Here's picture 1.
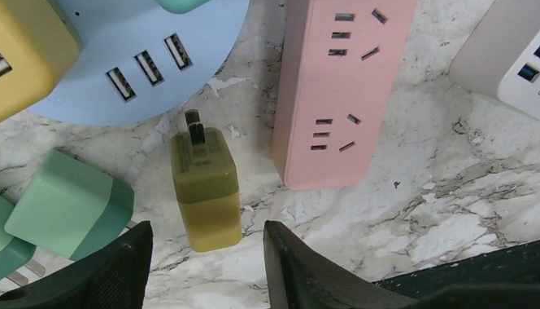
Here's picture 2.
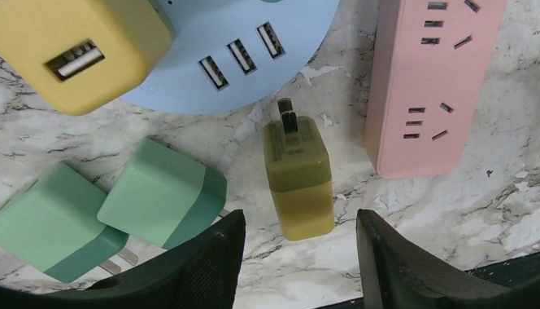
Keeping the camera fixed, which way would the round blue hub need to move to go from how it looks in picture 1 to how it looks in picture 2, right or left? right
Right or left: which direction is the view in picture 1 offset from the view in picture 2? right
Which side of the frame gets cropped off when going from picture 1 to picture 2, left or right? right
